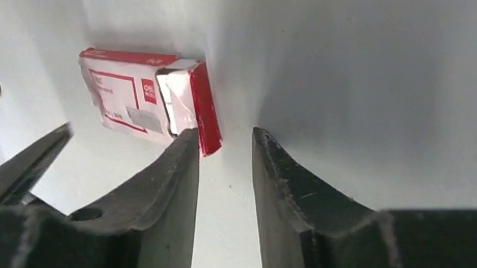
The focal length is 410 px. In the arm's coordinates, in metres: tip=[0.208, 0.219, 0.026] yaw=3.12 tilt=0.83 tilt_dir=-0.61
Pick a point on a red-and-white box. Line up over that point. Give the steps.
Red-and-white box: at (150, 96)
Spot straight below the gripper: (245, 124)
Error right in the picture ≈ -0.043 m
Error up in the picture ≈ 0.002 m
Picture right, in the arm's axes = (cos(yaw), sin(yaw)) = (cos(3.12), sin(3.12)) = (-1.000, 0.022)
Picture up, in the arm's axes = (-sin(yaw), cos(yaw)) = (-0.022, -1.000)
Move = error right × picture right + error up × picture up = -0.043 × (-1.000, 0.022) + 0.002 × (-0.022, -1.000) = (0.043, -0.003) m
New position = tip + move = (0.208, 0.219) + (0.043, -0.003) = (0.251, 0.216) m
Distance to move = √(0.043² + (-0.003)²) = 0.043 m
Lined up before the move (within 0.02 m)? 0.043 ≥ 0.02, so no
